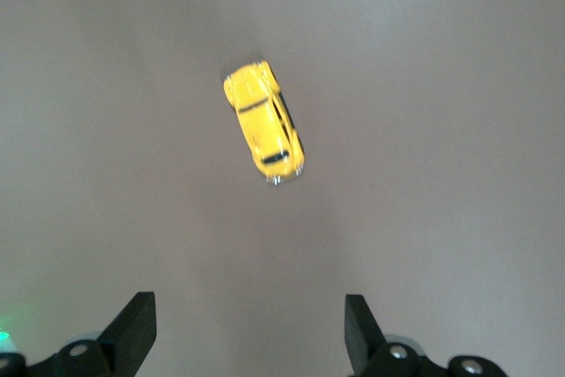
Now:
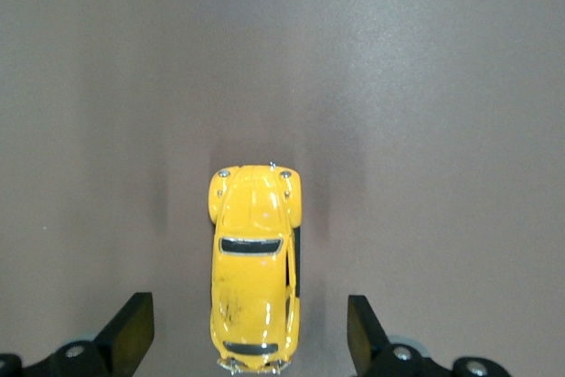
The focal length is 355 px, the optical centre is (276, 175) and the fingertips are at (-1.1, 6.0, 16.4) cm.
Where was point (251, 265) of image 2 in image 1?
[257, 113]
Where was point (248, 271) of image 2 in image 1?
[256, 116]
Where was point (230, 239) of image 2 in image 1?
[242, 107]
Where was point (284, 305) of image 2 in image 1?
[282, 129]
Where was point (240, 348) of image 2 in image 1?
[270, 159]
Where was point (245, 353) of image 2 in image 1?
[274, 162]
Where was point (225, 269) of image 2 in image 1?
[245, 120]
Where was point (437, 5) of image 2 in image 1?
out of view
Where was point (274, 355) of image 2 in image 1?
[291, 161]
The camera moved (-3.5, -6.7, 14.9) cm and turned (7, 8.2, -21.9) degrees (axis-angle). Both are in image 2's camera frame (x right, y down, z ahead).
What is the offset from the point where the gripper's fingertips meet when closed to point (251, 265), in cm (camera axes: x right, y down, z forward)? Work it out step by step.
In image 1: (257, 113)
Lens distortion: small
Without the rotation = (257, 113) rotated by (-7, -8.2, 21.9) degrees = (224, 143)
Shift in y = 143 - 265 = -122 px
Pixels from centre = 143 - 175 = -32 px
Depth = (focal length × move down - pixels from centre × move ahead) / shift = (355 × (-6.7) - (-32) × 14.9) / (-122) = (-2378.5 - (-476.8)) / (-122) = -1901.7 / (-122) = 15.6 cm
Right of the camera = (x - centre x) × depth / focal length = (251 - 276) × 15.6 / 355 = -1.1 cm
Down from the camera = (y - centre y) × depth / focal length = (265 - 175) × 15.6 / 355 = 4.0 cm
Offset = (right, down, depth) - fingertips = (-1.1, 4.0, 15.6) - (-1.1, 6.0, 16.4) = (0.0, -2.0, -0.8) cm
Between the fingers? no
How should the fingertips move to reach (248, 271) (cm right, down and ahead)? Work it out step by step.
In image 1: (256, 116)
Lens distortion: small
Without the rotation = (256, 116) rotated by (-7, -8.2, 21.9) degrees = (222, 146)
Shift in y = 146 - 271 = -125 px
Pixels from centre = 146 - 175 = -29 px
Depth = (focal length × move down - pixels from centre × move ahead) / shift = (355 × (-6.7) - (-29) × 14.9) / (-125) = (-2378.5 - (-432.1)) / (-125) = -1946.4 / (-125) = 15.6 cm
Right of the camera = (x - centre x) × depth / focal length = (248 - 276) × 15.6 / 355 = -1.2 cm
Down from the camera = (y - centre y) × depth / focal length = (271 - 175) × 15.6 / 355 = 4.2 cm
Offset = (right, down, depth) - fingertips = (-1.2, 4.2, 15.6) - (-1.1, 6.0, 16.4) = (-0.1, -1.8, -0.8) cm
Between the fingers? no
